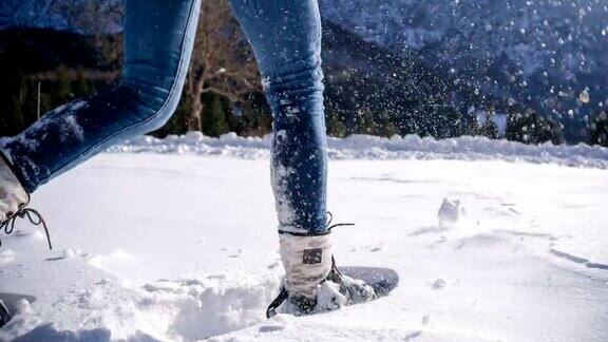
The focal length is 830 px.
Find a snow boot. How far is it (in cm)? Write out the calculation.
Pixel: (314, 278)
Edge pixels: (280, 247), (348, 304)
Apparent span = √((348 − 280)² + (304 − 247)²) = 89 px
Real span ≈ 17.5 cm
Depth = focal length × real span ÷ apparent span = 830 × 17.5 ÷ 89 = 163.2 cm
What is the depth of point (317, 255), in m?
1.622
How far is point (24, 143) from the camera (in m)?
1.506
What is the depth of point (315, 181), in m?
1.634
